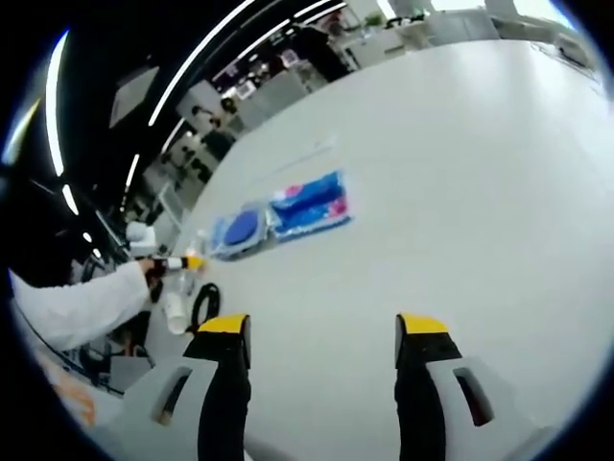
The nearer to the camera, of the blue-pad packet at x=239, y=230 and the spot at x=195, y=147, is the blue-pad packet at x=239, y=230.
From the viewpoint of this photo, the spot at x=171, y=214 is 1251 millimeters away.
By my estimate, the spot at x=153, y=186 is 3753 millimeters from the camera.
The image puts the spot at x=249, y=204 at a depth of 418 millimeters.
The scene depth at the spot at x=234, y=106 is 2153 millimeters.
The distance between the lens and the spot at x=451, y=86 is 298 millimeters.
The spot at x=419, y=173 appears at a camera distance of 237 millimeters.
A string stretched from the spot at x=153, y=186 to the blue-pad packet at x=239, y=230 would measure 5213 millimeters.
